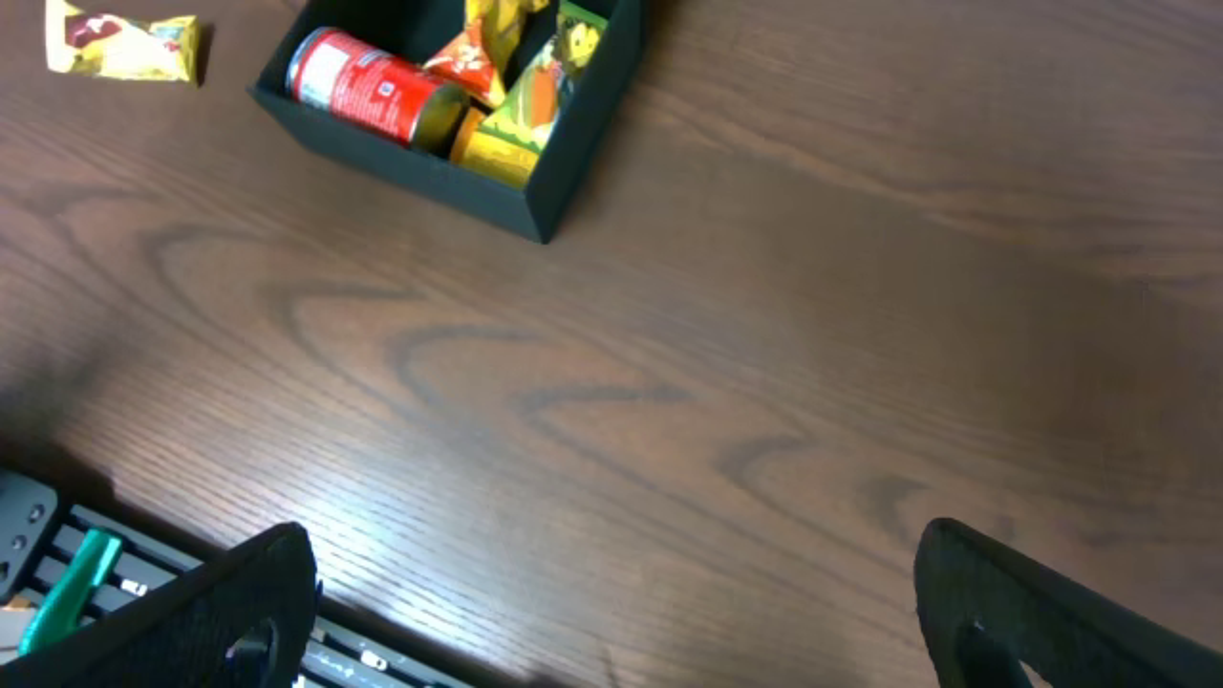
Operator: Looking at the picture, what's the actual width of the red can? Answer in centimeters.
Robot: Roughly 5.0 cm.
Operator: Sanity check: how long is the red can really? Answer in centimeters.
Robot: Around 11.1 cm, longest side.
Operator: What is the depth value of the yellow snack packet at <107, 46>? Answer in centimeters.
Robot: 46.2 cm, roughly.
